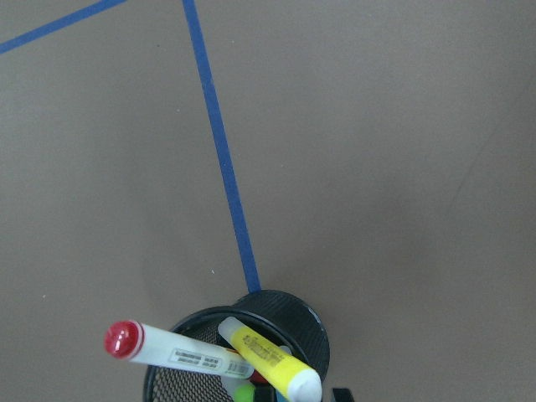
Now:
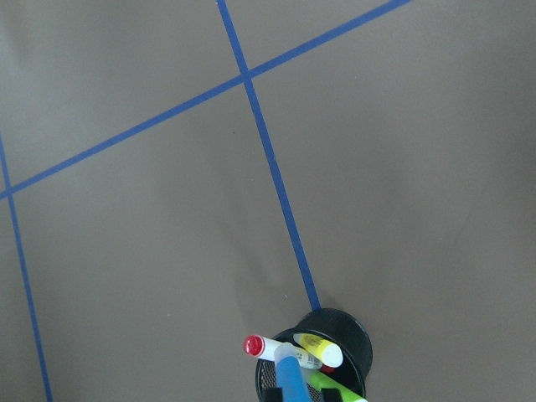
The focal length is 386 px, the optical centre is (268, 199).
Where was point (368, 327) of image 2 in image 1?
[324, 317]
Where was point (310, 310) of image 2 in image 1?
[245, 291]
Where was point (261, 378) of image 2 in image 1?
[158, 388]
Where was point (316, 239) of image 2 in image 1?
[261, 194]
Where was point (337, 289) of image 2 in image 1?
[285, 264]
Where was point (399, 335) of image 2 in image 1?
[367, 330]
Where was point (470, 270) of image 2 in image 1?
[467, 241]
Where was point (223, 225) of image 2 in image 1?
[133, 172]
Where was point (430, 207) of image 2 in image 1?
[417, 154]
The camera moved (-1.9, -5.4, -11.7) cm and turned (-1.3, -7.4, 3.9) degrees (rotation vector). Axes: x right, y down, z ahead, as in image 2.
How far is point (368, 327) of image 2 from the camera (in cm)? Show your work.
Match in image 1: (324, 317)
Lens distortion: small
Corrected for the turn = (324, 317) rotated by (1.3, 7.4, -3.9) degrees = (383, 305)
Disparity in y = 305 - 327 = -22 px
Pixels from centre = 305 - 199 = 106 px
Depth = (focal length * move down - pixels from centre * move ahead) / disparity = (386 * (-5.4) - 106 * (-11.7)) / (-22) = (-2084.4 - (-1240.2)) / (-22) = -844.2 / (-22) = 38.4 cm
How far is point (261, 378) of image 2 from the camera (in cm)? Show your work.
Match in image 1: (158, 388)
Lens distortion: small
Corrected for the turn = (158, 388) rotated by (1.3, 7.4, -3.9) degrees = (223, 378)
Disparity in x = 223 - 261 = -38 px
Pixels from centre = 223 - 268 = -45 px
Depth = (focal length * move right - pixels from centre * move ahead) / disparity = (386 * (-1.9) - (-45) * (-11.7)) / (-38) = (-733.4 - 526.5) / (-38) = -1259.9 / (-38) = 33.2 cm
